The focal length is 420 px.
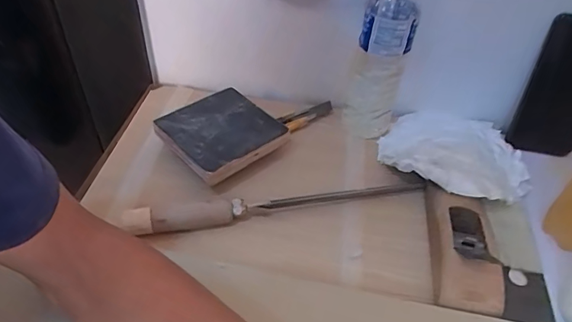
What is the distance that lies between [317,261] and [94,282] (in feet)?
0.701

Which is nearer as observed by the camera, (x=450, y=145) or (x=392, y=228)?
(x=392, y=228)

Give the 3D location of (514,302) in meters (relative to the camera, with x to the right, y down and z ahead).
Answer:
(0.219, 0.136, 0.406)

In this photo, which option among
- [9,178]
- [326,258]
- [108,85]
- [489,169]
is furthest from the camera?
[108,85]

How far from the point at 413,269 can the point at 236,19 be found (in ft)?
1.193

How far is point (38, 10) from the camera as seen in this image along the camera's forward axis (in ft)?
1.807

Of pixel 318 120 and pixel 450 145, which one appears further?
pixel 318 120

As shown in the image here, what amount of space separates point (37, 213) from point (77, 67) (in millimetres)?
431

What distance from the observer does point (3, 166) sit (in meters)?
0.240

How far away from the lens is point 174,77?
62.6 centimetres

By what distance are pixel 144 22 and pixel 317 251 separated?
36.3 cm

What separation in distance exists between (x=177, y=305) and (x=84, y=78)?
1.523 ft

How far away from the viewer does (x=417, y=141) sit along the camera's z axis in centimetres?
55.9

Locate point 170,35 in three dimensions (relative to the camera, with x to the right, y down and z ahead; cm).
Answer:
(-15.4, -16.6, 56.2)

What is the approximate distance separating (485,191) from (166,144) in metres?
0.363

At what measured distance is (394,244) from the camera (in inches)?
17.63

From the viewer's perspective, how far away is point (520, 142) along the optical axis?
585 mm

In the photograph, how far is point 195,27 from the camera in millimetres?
549

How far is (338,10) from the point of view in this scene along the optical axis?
595 mm

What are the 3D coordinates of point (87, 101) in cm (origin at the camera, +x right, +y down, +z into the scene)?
(-31.1, -9.3, 66.0)

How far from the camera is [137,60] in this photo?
57.2 cm

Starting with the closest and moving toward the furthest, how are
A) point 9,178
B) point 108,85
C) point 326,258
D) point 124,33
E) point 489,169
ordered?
point 9,178 → point 326,258 → point 489,169 → point 124,33 → point 108,85

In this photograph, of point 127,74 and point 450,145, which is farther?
point 127,74
